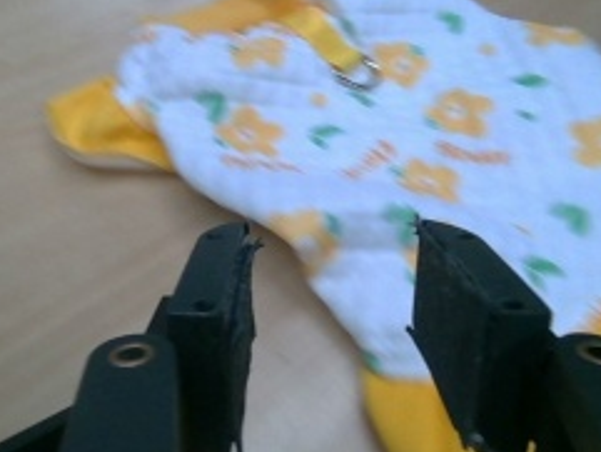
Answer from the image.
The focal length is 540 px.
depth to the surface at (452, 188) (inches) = 8.6
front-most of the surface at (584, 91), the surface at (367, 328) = surface at (367, 328)
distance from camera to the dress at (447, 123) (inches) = 9.5
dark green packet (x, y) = Dark green packet not visible
